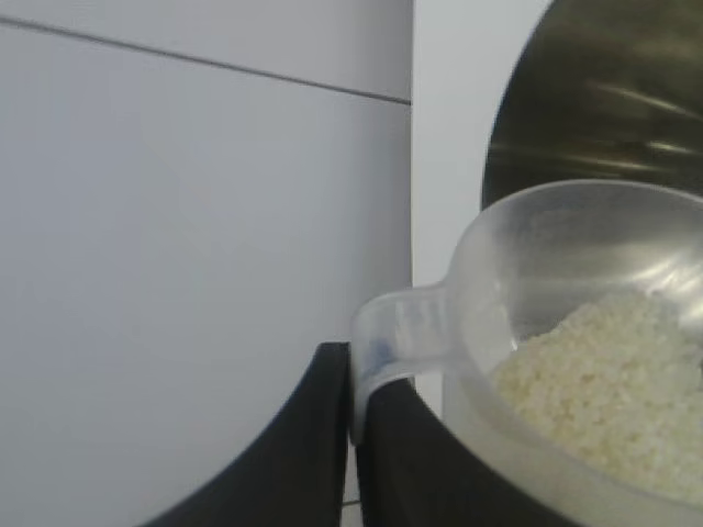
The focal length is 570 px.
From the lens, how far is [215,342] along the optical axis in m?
0.489

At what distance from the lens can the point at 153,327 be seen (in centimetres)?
46.7

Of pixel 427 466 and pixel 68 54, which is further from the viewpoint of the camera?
pixel 68 54

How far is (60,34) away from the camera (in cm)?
44.6

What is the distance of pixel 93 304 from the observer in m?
0.448

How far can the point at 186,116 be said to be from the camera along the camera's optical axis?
1.651ft

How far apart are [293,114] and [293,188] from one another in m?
0.073

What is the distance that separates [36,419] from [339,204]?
31.1cm

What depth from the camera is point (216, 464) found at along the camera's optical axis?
47.3 centimetres

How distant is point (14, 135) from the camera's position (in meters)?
0.432

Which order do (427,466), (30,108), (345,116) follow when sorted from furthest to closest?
(345,116) > (30,108) > (427,466)

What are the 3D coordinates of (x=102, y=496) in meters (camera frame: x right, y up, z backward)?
(-0.192, -0.186, -0.429)

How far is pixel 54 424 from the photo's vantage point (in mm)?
422

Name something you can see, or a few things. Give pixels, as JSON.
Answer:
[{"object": "rice", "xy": [610, 384]}, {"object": "bowl", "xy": [604, 99]}]

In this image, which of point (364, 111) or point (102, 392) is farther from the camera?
point (364, 111)

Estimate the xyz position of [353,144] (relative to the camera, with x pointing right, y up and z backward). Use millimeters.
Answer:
(-5, 107, -581)

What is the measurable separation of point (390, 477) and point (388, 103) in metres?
0.565

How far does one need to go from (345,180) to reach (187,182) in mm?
155
